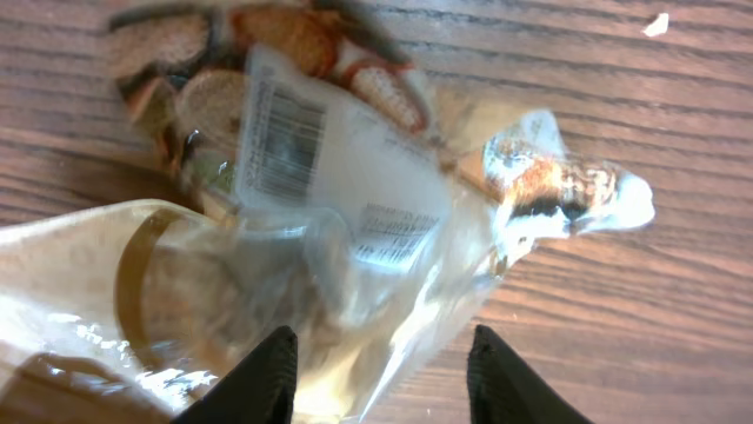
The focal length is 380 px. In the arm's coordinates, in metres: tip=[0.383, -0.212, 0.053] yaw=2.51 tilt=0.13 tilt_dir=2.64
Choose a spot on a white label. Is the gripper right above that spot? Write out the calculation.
White label: pixel (327, 158)
Going straight down, the gripper lands at: (358, 245)
Offset right in the picture ≈ -0.010 m
Offset up in the picture ≈ 0.032 m
Picture right, in the arm's axes = (cos(yaw), sin(yaw)) = (cos(2.51), sin(2.51)) = (-0.807, 0.590)
Picture up, in the arm's axes = (-sin(yaw), cos(yaw)) = (-0.590, -0.807)
Move = offset right * picture right + offset up * picture up = -0.010 * (-0.807, 0.590) + 0.032 * (-0.590, -0.807) = (-0.011, -0.032) m
Goal = tip + move = (0.383, -0.212) + (-0.011, -0.032) = (0.372, -0.244) m
Distance to move = sqrt((-0.011)^2 + (-0.032)^2) = 0.034 m
Lined up (within 0.02 m)? 0.034 >= 0.02, so no
